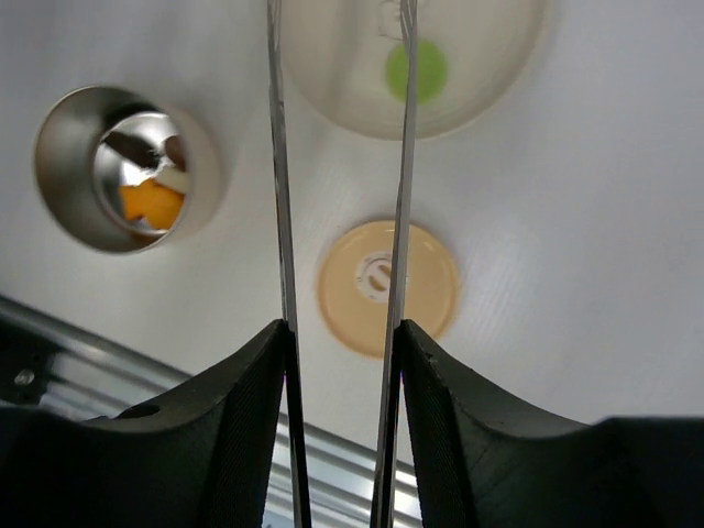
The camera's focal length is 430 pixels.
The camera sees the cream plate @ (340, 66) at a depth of 32.5 centimeters.
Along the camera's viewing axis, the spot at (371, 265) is 34.6 centimeters out.
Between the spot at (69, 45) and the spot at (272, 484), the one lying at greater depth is the spot at (272, 484).
